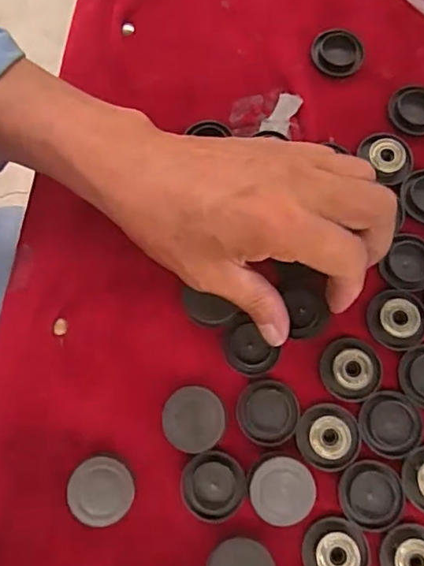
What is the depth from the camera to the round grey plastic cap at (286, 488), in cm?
29.0
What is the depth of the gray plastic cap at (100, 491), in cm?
29.2
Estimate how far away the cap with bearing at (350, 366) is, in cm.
30.9
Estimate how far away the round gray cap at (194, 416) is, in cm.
30.0
